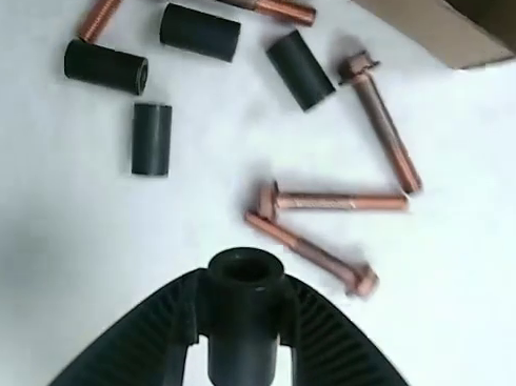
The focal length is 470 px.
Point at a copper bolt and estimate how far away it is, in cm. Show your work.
Position in the image: (356, 67)
Endpoints: (353, 55), (400, 185)
Apparent size = √((400 − 353)² + (185 − 55)²) = 138 px
Real size ≈ 6.6 cm
Distance from the camera = focal length × real size / apparent size = 470 × 6.6 / 138 = 22.5 cm
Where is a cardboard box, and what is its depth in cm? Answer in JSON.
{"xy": [505, 9], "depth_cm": 19.3}
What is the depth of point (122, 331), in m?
0.110
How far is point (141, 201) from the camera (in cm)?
23.6
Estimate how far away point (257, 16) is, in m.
0.215
